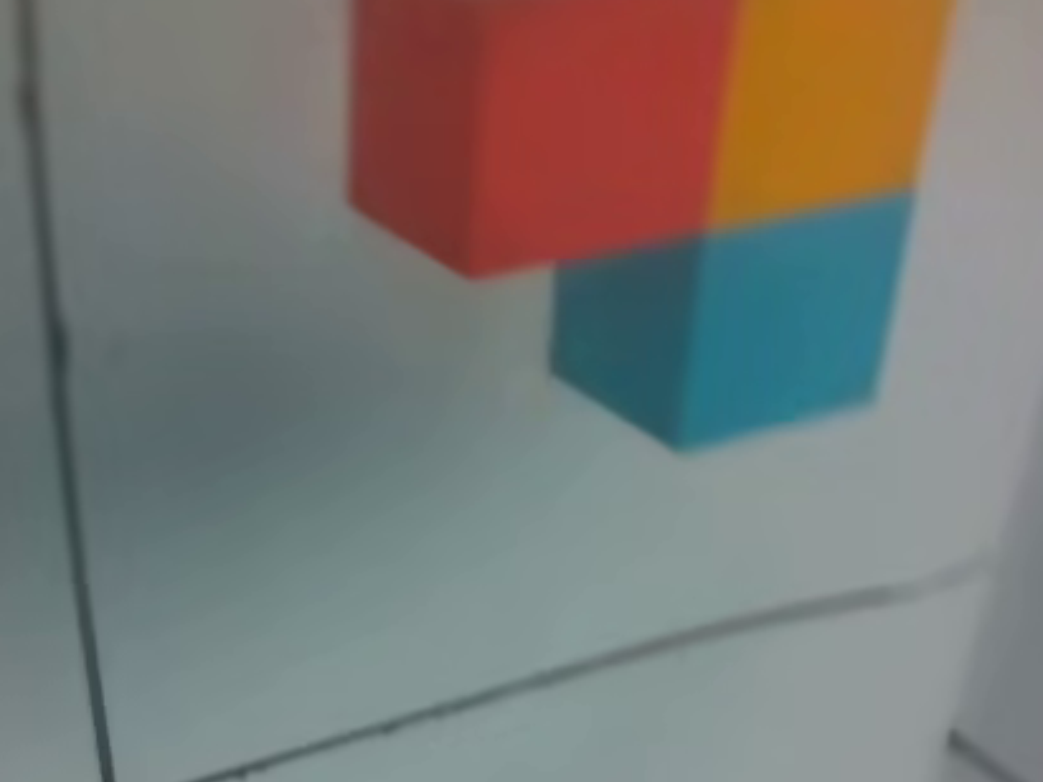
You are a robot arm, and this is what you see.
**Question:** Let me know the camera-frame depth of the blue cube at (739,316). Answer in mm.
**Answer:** 242

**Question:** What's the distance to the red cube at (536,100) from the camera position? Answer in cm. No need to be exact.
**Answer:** 21

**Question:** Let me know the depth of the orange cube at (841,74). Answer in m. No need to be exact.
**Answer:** 0.23

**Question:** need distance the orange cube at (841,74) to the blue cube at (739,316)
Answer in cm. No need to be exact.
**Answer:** 4

